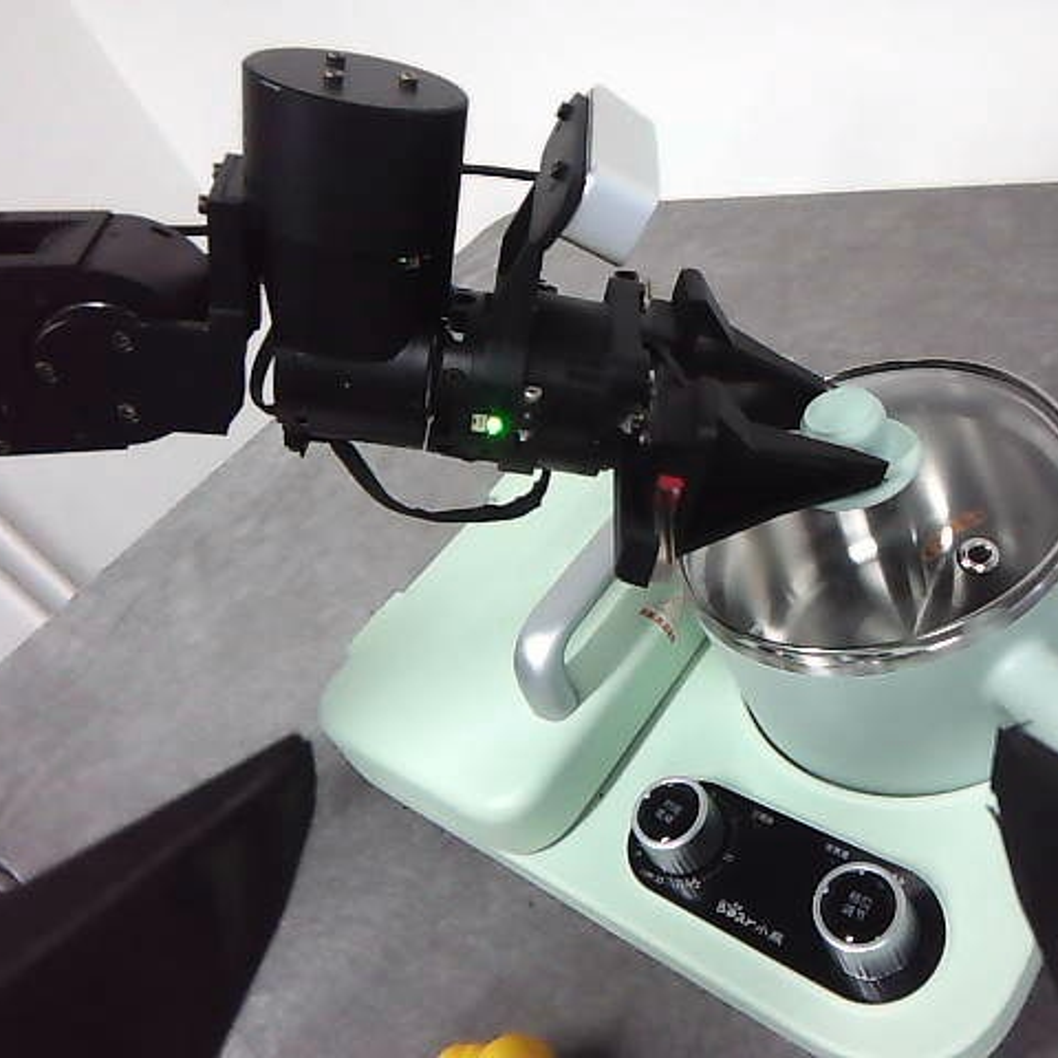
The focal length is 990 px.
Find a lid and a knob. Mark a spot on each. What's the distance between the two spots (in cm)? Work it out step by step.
Lid: at (946, 583), depth ≈ 35.8 cm
Knob: at (675, 825), depth ≈ 39.3 cm
Gap in the image plane ≈ 13.8 cm
Depth gap = 39.3 - 35.8 = 3.5 cm
Total distance = √(gap in the image plane² + depth gap²) = √(13.8² + 3.5²) = 14.2 cm
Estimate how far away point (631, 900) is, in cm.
39.9
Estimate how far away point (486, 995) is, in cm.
45.6
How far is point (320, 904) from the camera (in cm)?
52.9
